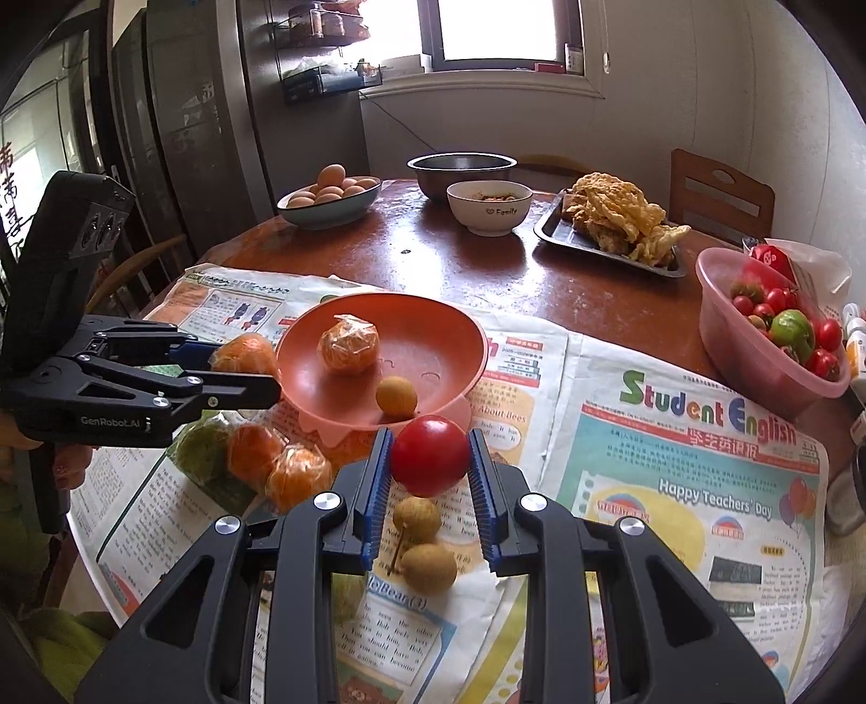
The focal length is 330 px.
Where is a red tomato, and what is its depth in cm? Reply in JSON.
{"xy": [431, 458], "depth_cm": 10.5}
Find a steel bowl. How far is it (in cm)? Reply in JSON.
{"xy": [437, 172], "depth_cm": 45.3}
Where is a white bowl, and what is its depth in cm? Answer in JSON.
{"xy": [488, 218], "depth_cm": 37.7}
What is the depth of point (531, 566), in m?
0.066
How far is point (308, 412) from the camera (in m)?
0.192
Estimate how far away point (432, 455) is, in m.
0.105
